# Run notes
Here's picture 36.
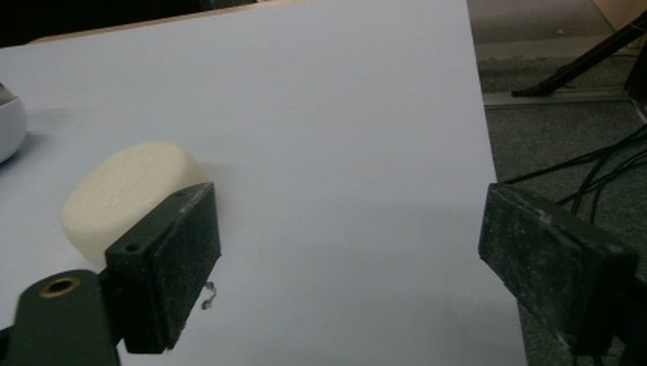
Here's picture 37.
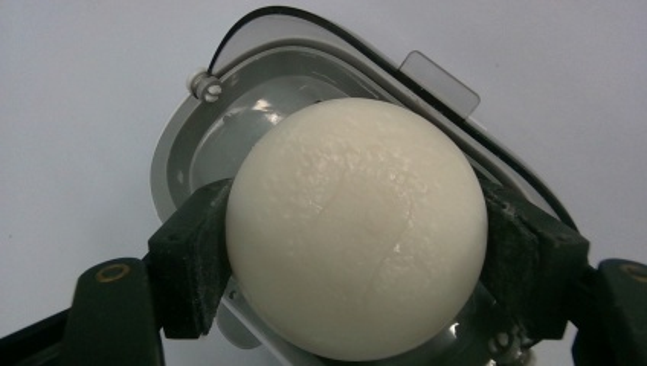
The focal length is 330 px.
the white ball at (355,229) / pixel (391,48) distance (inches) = 4
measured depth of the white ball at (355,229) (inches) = 3
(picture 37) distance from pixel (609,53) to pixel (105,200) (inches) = 9
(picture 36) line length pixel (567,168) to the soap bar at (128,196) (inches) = 48
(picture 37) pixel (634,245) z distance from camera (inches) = 5
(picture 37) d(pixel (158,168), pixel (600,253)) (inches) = 7
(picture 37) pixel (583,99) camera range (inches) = 6
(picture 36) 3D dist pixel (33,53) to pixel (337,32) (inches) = 20
